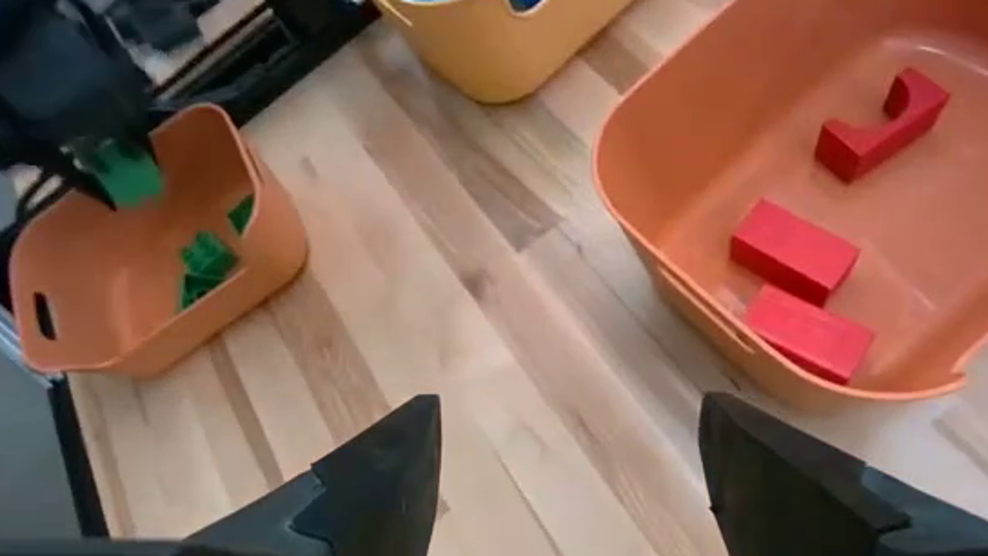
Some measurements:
Question: Along its longest axis, how long is the red block near (798, 255), in centimetres? A rough figure will do. Answer in JSON.
Answer: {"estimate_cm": 6}

Question: the red block near (798, 255), width
Answer in centimetres. A rough figure will do. Answer in JSON.
Answer: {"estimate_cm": 4}

Question: What's the distance from my viewpoint to the red block near (798, 255), in centimetres? A rough figure will do. Answer in JSON.
Answer: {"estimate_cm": 32}

